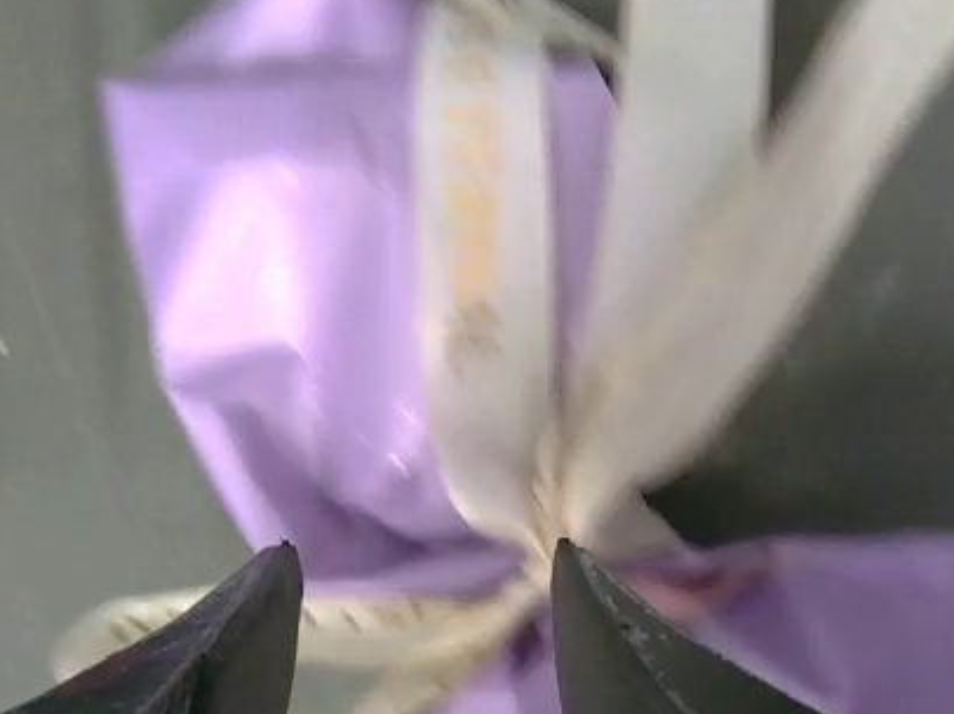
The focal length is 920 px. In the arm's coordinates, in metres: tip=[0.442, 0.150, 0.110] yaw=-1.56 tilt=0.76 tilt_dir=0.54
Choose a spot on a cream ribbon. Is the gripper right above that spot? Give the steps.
Cream ribbon: pixel (727, 224)
Where the gripper would land: (505, 507)
Gap right in the image: about 0.036 m
Gap up in the image: about 0.055 m
Image right, in the arm's axes = (cos(yaw), sin(yaw)) = (cos(-1.56), sin(-1.56)) = (0.011, -1.000)
Image up, in the arm's axes = (-sin(yaw), cos(yaw)) = (1.000, 0.011)
Move = gap right * image right + gap up * image up = 0.036 * (0.011, -1.000) + 0.055 * (1.000, 0.011) = (0.055, -0.035) m
Goal = tip + move = (0.442, 0.150) + (0.055, -0.035) = (0.497, 0.115) m
Length of the move = sqrt(0.055^2 + (-0.035)^2) = 0.065 m
Lined up (within 0.02 m)? 0.065 >= 0.02, so no
